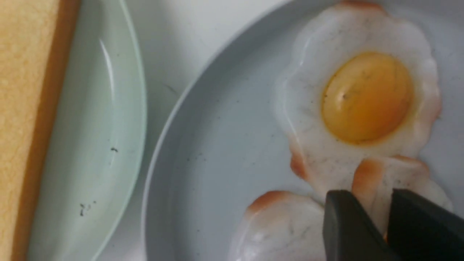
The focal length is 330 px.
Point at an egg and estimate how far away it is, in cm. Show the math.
Location: (358, 100)
Edges: (276, 117), (436, 66)
Size in pixels = √((436 − 276)² + (117 − 66)²) = 168 px
Actual size ≈ 7.3 cm
Depth = focal length × actual size ÷ size in pixels = 330 × 7.3 ÷ 168 = 14.3 cm
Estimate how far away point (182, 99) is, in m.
0.117
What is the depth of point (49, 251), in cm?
13.0
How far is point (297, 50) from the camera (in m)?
0.128
